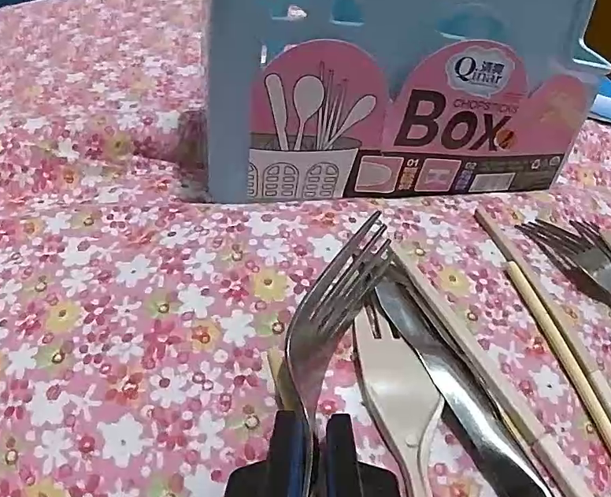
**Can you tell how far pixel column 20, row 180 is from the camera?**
19.9 centimetres

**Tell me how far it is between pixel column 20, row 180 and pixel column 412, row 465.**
20.4 centimetres

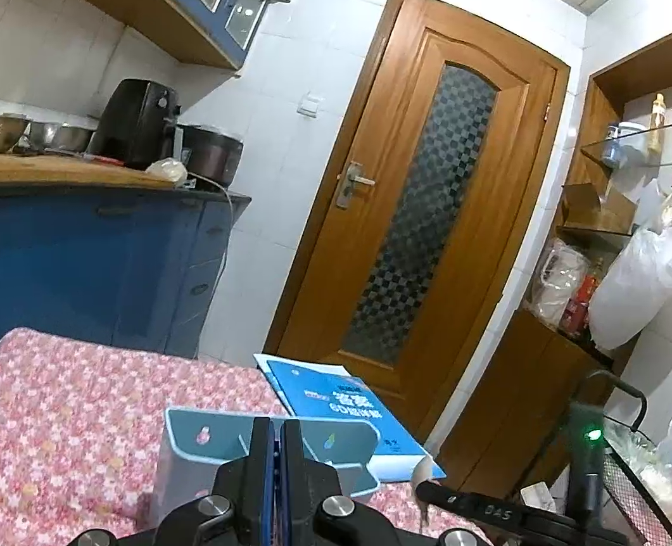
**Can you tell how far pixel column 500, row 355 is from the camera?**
144.0 centimetres

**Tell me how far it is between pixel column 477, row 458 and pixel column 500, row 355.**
41.2 centimetres

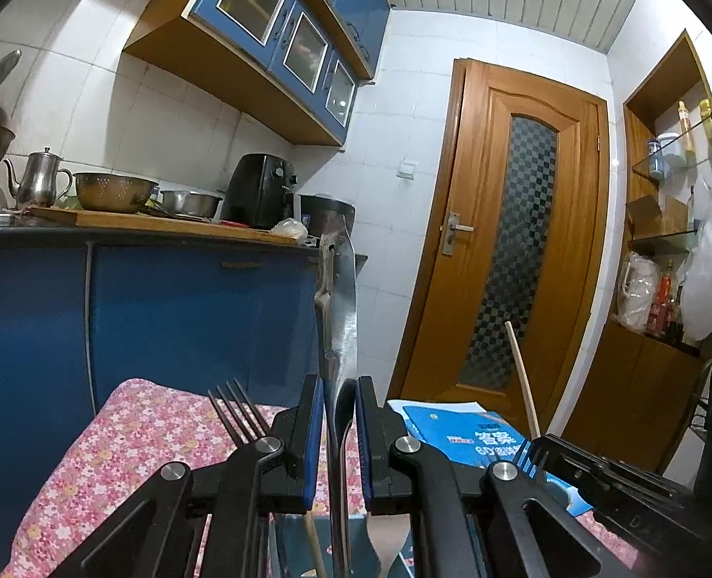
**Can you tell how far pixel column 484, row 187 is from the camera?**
123.1 centimetres

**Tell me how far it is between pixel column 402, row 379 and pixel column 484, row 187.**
92.7 centimetres

